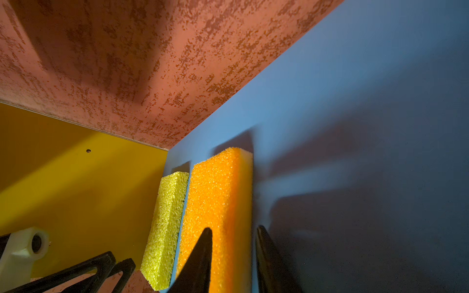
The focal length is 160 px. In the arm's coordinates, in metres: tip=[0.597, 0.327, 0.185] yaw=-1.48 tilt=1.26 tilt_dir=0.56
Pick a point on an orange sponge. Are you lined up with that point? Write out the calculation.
Orange sponge: at (215, 202)
Spot straight below the gripper: (238, 237)
Error right in the image ≈ -0.019 m
Error up in the image ≈ 0.021 m
Image right, in the arm's axes = (cos(yaw), sin(yaw)) = (cos(-1.48), sin(-1.48)) = (0.091, -0.996)
Image up, in the arm's axes = (-sin(yaw), cos(yaw)) = (0.996, 0.091)
Move = error right × image right + error up × image up = -0.019 × (0.091, -0.996) + 0.021 × (0.996, 0.091) = (0.019, 0.021) m
New position = tip + move = (0.597, 0.327) + (0.019, 0.021) = (0.616, 0.348) m
Length of the move = √(0.019² + 0.021²) = 0.028 m
Lined up (within 0.02 m)? 0.028 ≥ 0.02, so no
